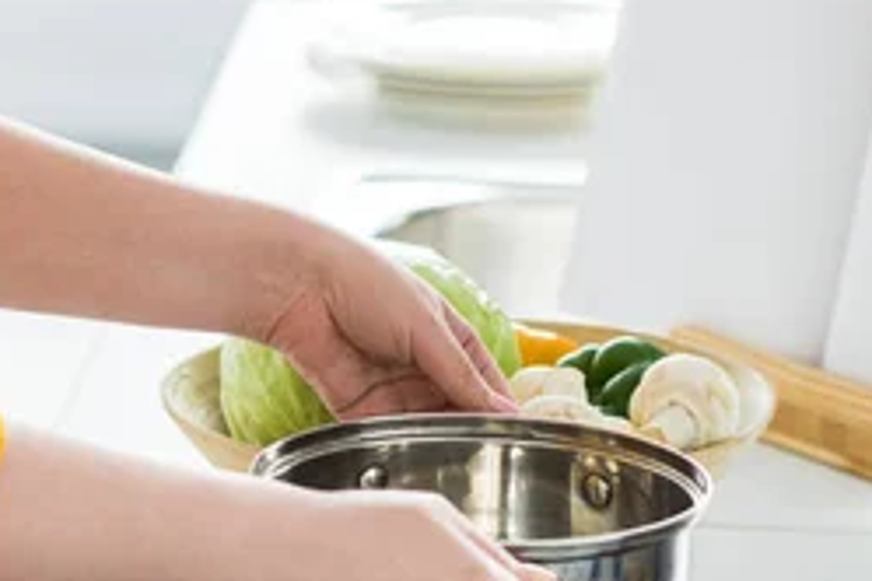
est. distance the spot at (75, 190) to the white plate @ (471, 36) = 1.32 m
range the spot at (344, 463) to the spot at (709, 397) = 0.38 m
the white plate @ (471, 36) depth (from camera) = 3.63 m
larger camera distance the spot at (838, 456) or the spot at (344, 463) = the spot at (838, 456)
